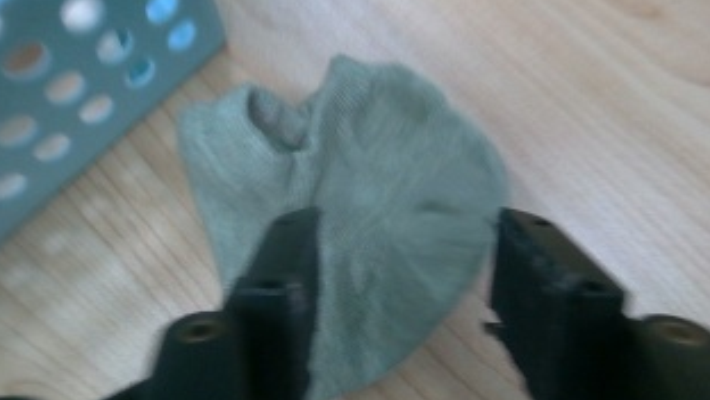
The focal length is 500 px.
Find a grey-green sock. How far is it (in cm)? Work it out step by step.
Pixel: (367, 171)
Endpoints: (263, 88), (436, 323)
Apparent size = √((436 - 263)² + (323 - 88)²) = 292 px
Real size ≈ 8.7 cm
Distance from the camera = focal length · real size / apparent size = 500 · 8.7 / 292 = 14.9 cm
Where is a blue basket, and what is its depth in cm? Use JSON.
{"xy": [48, 80], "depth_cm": 10.7}
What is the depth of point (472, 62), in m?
0.16
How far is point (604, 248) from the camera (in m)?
0.15
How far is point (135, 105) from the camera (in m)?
0.14
